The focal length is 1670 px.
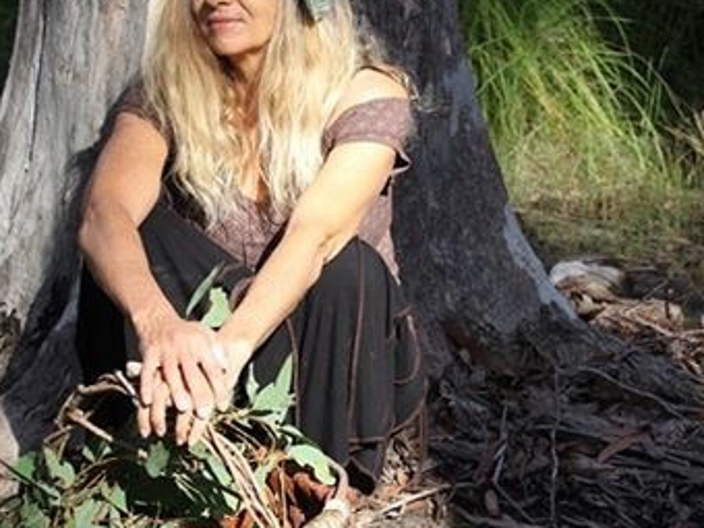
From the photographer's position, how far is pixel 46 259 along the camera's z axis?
4083 mm

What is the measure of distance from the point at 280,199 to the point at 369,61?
386 mm

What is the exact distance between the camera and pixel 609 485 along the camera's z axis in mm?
3818

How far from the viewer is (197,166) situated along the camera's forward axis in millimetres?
3396

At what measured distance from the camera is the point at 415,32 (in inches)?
163

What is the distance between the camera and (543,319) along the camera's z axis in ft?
14.0

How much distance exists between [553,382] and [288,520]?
3.87ft

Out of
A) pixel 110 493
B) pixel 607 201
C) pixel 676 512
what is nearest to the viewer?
pixel 110 493

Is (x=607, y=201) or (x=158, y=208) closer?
(x=158, y=208)

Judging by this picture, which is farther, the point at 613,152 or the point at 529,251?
the point at 613,152

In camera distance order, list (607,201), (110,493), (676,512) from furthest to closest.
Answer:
(607,201)
(676,512)
(110,493)

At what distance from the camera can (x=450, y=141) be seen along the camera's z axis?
167 inches

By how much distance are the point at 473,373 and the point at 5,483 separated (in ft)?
3.87

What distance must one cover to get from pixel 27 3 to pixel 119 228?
1.13m

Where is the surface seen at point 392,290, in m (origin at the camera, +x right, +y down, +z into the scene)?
(0.08, 0.05, 3.39)

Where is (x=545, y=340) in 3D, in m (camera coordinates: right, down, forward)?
(0.49, 0.19, 4.24)

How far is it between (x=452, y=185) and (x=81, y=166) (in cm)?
93

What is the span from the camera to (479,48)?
21.8 feet

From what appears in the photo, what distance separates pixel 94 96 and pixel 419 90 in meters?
0.80

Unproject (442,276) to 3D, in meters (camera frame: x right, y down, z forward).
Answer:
(0.23, 0.03, 4.20)

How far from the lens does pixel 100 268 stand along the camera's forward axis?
10.5 ft

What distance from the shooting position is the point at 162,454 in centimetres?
293

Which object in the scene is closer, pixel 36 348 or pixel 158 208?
pixel 158 208
